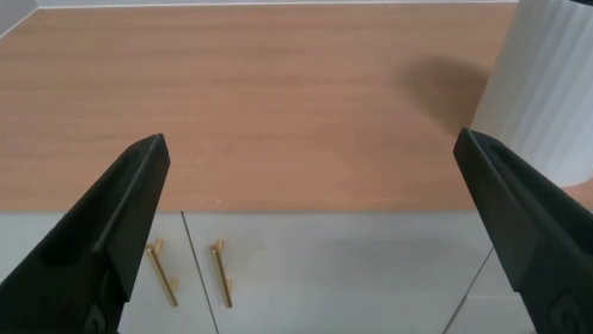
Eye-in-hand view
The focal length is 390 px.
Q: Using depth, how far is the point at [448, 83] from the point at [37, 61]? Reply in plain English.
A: The point at [448, 83] and the point at [37, 61] are 67.3 centimeters apart.
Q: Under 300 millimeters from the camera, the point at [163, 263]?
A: Nope.
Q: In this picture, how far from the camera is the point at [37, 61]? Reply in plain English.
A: In this image, the depth of the point at [37, 61] is roughly 64.2 centimeters.
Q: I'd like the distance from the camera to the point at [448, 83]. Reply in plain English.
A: Relative to the camera, the point at [448, 83] sits at a depth of 57.5 centimeters.
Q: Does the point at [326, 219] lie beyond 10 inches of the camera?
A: Yep.
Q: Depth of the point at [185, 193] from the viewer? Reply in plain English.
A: The depth of the point at [185, 193] is 41.3 centimeters.
